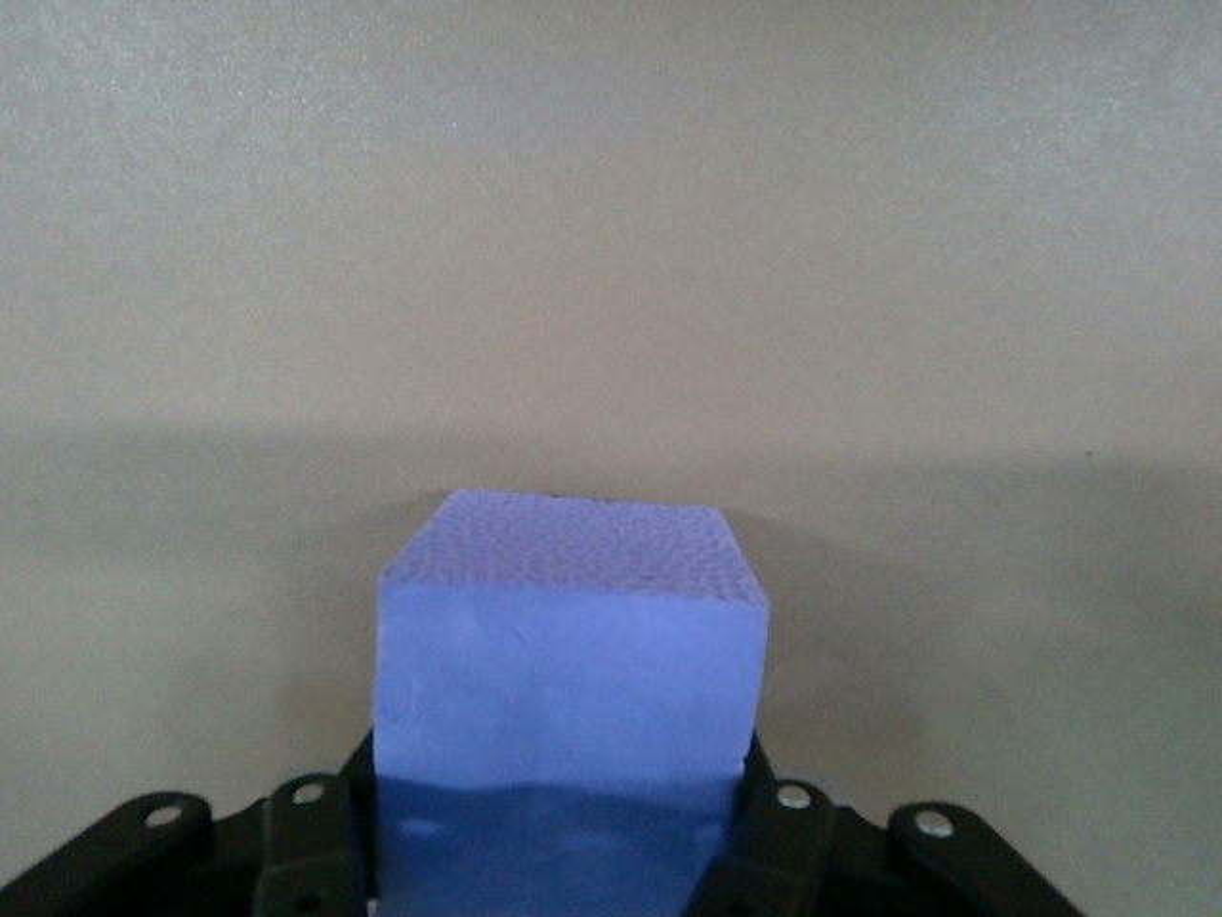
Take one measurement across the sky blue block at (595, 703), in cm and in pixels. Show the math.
Actual size: about 6.1 cm
Edge pixels: (375, 703), (757, 703)
Size in pixels = 757 - 375 = 382 px
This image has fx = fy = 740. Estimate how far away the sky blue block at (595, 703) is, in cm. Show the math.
Depth = focal length * actual size / size in pixels = 740 * 6.1 / 382 = 11.8 cm
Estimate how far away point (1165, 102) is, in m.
0.16
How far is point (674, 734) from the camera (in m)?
0.12
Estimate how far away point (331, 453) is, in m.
0.18
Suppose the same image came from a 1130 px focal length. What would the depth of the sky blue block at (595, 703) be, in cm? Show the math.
Depth = focal length * actual size / size in pixels = 1130 * 6.1 / 382 = 18.0 cm
